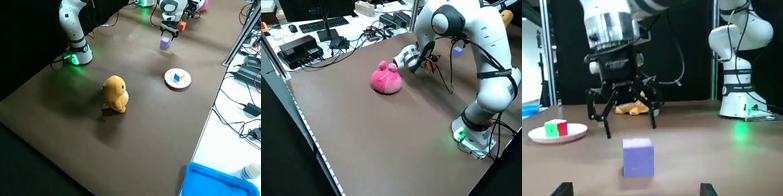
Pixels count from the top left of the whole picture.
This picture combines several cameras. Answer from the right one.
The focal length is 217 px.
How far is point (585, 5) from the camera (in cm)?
48.7
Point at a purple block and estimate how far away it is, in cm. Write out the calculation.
Location: (638, 156)
Edge pixels: (638, 137), (638, 177)
Apparent size = 177 − 137 = 40 px
Real size ≈ 8.0 cm
Depth = focal length × real size / apparent size = 217 × 8.0 / 40 = 43.4 cm
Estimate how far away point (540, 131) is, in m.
0.730
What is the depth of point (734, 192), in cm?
35.5
